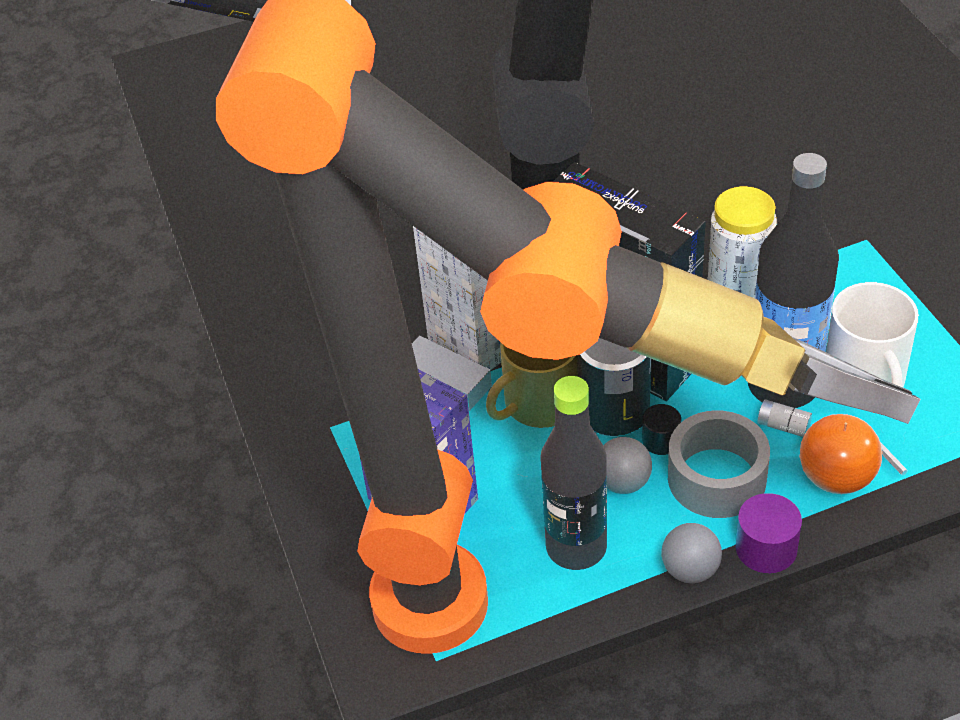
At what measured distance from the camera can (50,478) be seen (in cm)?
241.7

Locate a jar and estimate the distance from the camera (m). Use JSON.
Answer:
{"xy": [739, 237], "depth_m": 1.604}

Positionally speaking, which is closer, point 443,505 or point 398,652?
point 443,505

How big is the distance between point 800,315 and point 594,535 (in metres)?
0.296

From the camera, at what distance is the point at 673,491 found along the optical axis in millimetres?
1528

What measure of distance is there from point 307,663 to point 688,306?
125.6 centimetres

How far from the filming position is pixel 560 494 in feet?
4.583

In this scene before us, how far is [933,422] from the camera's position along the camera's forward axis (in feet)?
5.163

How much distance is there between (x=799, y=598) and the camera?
2.177m

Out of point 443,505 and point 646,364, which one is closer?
point 443,505

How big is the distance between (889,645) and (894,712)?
0.104 meters

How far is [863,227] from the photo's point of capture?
5.823 feet

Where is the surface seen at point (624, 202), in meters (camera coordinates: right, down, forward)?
(0.142, -0.155, 1.512)

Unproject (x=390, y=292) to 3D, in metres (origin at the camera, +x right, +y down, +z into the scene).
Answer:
(-0.066, -0.050, 1.139)

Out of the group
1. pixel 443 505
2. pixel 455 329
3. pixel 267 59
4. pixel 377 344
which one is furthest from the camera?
pixel 455 329

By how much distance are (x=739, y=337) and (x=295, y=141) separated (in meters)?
0.333

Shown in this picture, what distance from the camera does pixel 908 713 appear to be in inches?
80.52

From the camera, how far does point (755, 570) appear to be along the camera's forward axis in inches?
57.70
